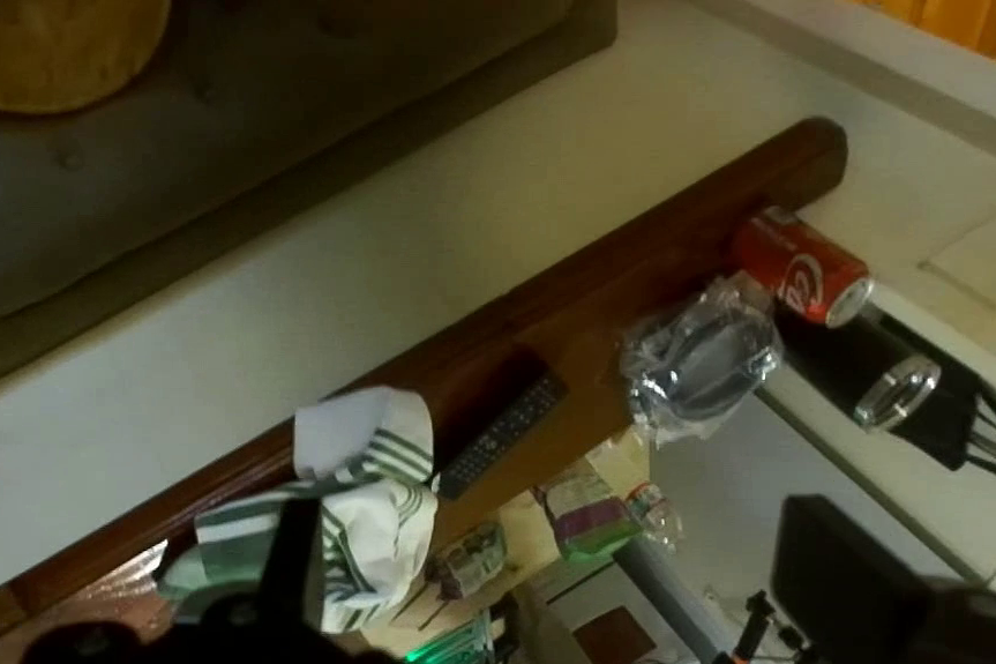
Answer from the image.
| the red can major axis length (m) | 0.132 |
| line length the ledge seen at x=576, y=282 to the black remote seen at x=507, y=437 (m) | 0.157 |
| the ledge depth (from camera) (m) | 0.765 |
